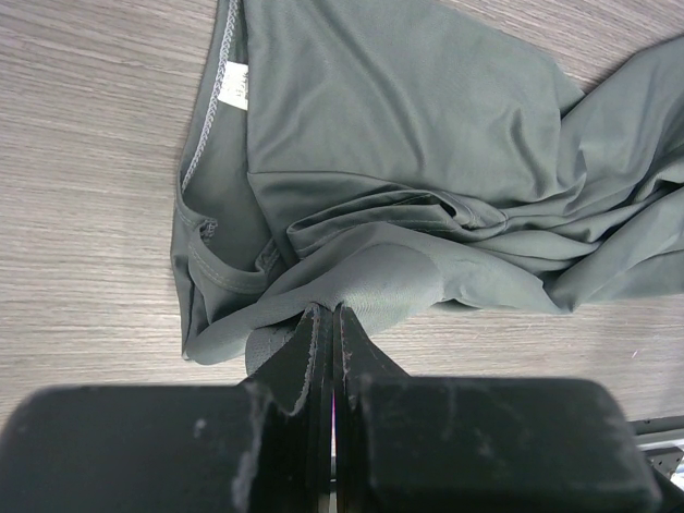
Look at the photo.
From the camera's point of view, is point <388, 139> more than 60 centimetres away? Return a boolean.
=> False
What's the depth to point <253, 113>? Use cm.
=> 23.5 centimetres
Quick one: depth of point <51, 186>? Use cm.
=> 21.6 centimetres
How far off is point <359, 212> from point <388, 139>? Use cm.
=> 5.0 centimetres
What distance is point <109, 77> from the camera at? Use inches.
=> 8.2 inches
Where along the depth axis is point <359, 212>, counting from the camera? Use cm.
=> 27.1 centimetres
